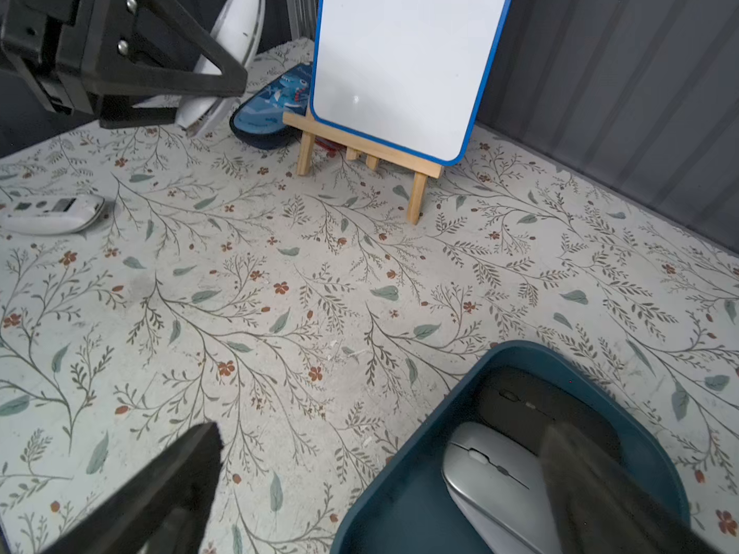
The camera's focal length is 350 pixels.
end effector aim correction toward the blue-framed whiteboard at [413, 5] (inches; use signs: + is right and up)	(1, 5)
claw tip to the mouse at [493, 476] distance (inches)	8
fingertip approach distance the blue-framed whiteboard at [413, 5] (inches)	15
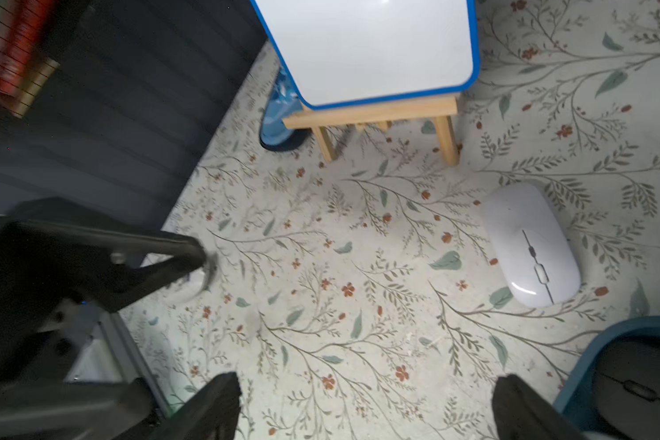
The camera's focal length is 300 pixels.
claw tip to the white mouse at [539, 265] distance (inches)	9
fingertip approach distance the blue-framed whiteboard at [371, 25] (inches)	10
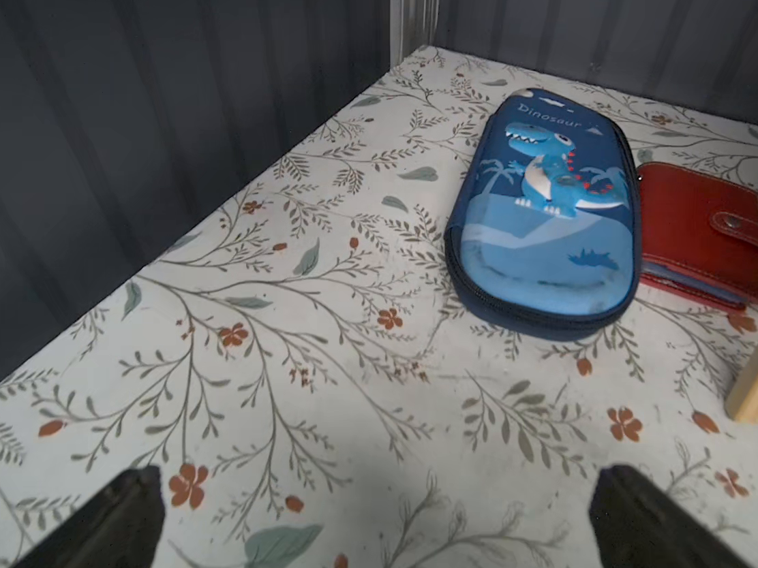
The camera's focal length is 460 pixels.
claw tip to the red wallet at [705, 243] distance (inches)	11
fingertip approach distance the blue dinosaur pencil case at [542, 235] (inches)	7
